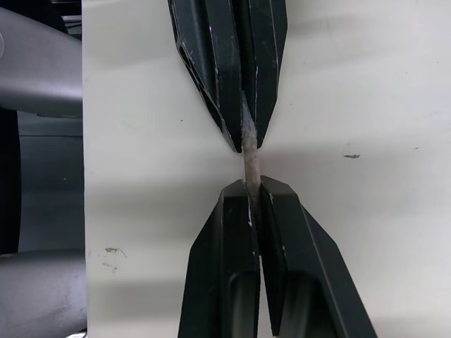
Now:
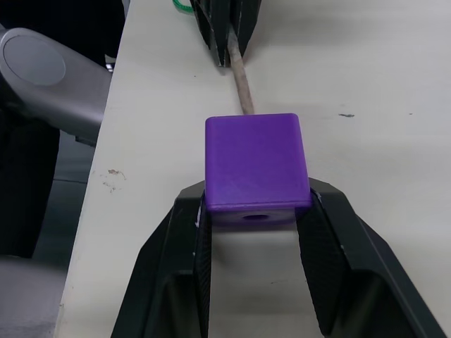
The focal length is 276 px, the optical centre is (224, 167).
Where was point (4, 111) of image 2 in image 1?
out of view
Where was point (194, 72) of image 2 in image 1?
[179, 111]
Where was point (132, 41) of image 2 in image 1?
[94, 70]
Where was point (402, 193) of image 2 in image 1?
[402, 242]
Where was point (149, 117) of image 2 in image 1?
[137, 179]
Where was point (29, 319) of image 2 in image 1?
[44, 309]
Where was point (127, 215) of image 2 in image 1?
[136, 295]
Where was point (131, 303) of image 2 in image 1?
on the gripper
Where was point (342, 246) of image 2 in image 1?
on the gripper
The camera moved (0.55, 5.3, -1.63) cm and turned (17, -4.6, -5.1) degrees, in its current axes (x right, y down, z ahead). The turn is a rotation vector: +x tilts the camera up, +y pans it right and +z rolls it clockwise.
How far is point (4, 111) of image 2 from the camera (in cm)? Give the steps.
In image 1: out of view, so can't triangulate
Depth by eye ~ 26.8 cm
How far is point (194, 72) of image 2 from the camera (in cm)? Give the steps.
In image 1: (179, 111)
Lens distortion: small
Corrected for the turn = (179, 111) rotated by (-17, 4.6, 5.1) degrees = (204, 191)
Shift in y = 191 - 72 = 119 px
Pixels from centre = 191 - 167 = 24 px
Depth = (focal length * move down - pixels from centre * move ahead) / shift = (276 * 5.3 - 24 * (-1.63)) / 119 = (1462.8 - (-39.12)) / 119 = 1501.92 / 119 = 12.6 cm
